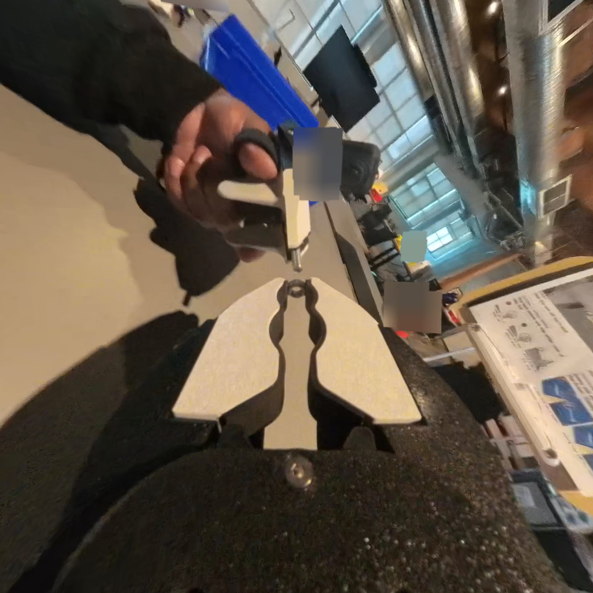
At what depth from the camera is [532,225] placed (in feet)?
13.247

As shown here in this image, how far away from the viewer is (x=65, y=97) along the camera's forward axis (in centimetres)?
18.7

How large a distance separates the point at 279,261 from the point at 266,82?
397 mm

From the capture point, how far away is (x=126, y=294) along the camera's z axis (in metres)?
0.178

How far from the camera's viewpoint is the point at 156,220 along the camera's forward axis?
0.754 ft

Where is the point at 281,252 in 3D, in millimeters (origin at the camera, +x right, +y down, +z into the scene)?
(-10, -30, 170)

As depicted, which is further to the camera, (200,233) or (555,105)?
(555,105)

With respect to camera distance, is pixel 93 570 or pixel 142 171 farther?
pixel 142 171

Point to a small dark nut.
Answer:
(296, 291)

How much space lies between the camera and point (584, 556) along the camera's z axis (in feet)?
6.554

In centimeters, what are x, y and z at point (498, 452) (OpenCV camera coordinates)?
(225.0, 173.9, 277.7)

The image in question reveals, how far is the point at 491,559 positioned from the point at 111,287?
0.213 metres

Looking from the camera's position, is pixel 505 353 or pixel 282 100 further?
pixel 282 100

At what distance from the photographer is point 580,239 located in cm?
409.2

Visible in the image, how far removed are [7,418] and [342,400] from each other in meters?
0.153

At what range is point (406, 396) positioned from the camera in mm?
67

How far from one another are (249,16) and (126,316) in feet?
22.020

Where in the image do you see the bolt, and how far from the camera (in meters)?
(296, 260), 0.143 meters

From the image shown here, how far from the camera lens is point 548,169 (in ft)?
9.922
